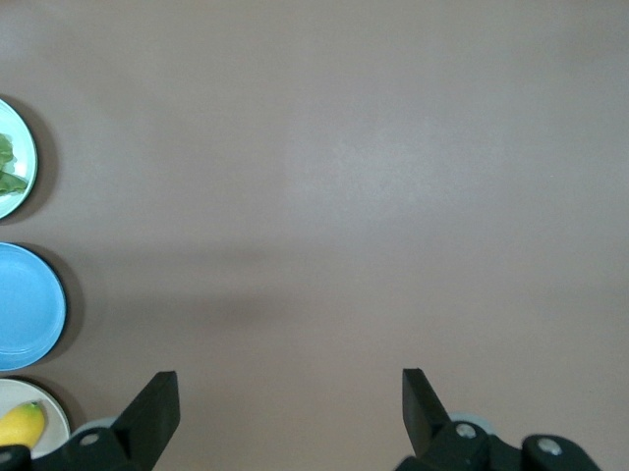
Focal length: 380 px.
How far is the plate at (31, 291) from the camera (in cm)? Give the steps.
Real span ≈ 16.8 cm
Opposite edges: (32, 253), (32, 362)
Span in the image = 362 − 253 = 109 px
Distance from the camera = focal length × real span ÷ span in the image = 380 × 16.8 ÷ 109 = 58.6 cm
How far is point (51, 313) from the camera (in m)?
0.580
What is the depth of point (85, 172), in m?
0.578
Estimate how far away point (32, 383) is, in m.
0.603
